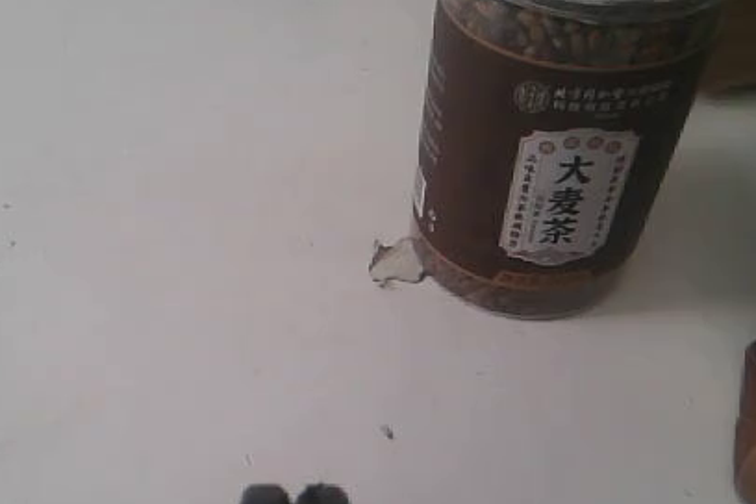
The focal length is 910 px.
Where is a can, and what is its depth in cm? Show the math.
Pixel: (553, 128)
Edges: (427, 68), (685, 120)
Apparent size = √((685 - 427)² + (120 - 68)²) = 263 px
Real size ≈ 7.0 cm
Distance from the camera = focal length · real size / apparent size = 910 · 7.0 / 263 = 24.2 cm
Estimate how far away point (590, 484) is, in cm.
25.3
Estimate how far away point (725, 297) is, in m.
0.300
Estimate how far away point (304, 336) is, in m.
0.291
